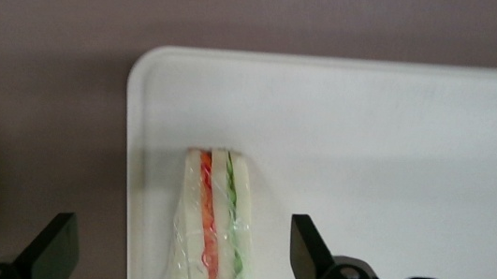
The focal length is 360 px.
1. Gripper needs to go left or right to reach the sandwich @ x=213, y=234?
Right.
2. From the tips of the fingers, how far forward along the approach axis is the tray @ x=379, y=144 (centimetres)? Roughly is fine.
Roughly 12 cm.
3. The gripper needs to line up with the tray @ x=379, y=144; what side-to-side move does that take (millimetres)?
Right by 143 mm.
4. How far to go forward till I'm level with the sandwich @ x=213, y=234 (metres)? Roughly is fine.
Roughly 0.08 m.
